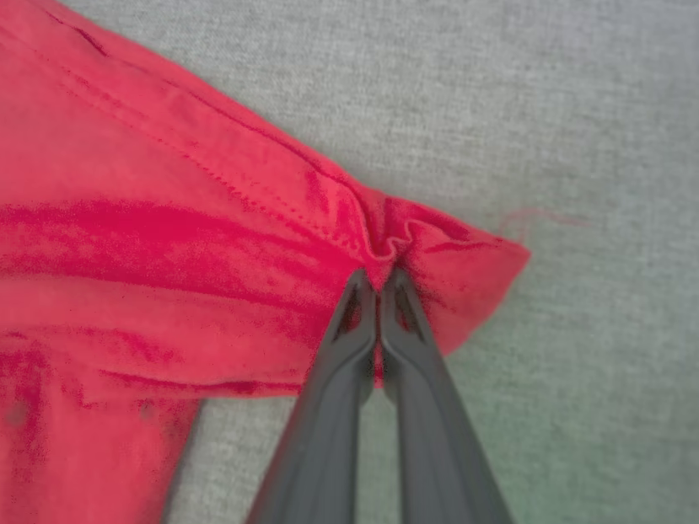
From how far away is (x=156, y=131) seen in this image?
0.392 feet

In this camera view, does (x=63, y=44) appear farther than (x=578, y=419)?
Yes

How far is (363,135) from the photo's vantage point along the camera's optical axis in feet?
0.378

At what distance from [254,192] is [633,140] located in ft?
0.348

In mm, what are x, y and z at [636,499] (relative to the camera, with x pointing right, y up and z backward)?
(73, -61, -98)

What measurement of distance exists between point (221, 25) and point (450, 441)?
0.130 m

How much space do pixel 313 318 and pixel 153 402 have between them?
0.048 m

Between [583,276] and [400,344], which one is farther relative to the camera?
[583,276]

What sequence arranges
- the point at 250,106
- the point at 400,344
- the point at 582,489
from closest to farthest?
the point at 400,344 → the point at 582,489 → the point at 250,106

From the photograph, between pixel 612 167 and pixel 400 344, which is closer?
pixel 400 344

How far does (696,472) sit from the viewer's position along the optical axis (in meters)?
0.098

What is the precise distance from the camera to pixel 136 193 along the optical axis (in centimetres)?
11.5

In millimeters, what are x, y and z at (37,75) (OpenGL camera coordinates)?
(-97, 58, -128)

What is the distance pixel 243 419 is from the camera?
0.363 feet

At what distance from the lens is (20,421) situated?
0.114m

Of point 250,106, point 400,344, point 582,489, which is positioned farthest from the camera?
point 250,106

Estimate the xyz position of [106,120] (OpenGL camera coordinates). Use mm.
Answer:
(-71, 42, -122)

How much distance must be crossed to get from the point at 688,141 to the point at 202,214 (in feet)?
0.448

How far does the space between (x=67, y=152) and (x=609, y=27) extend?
16.2cm

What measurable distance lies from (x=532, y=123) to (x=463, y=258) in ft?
0.147

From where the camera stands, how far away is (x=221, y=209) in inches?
4.46

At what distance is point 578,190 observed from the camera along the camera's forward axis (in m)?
0.108

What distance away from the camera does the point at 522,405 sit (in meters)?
0.103
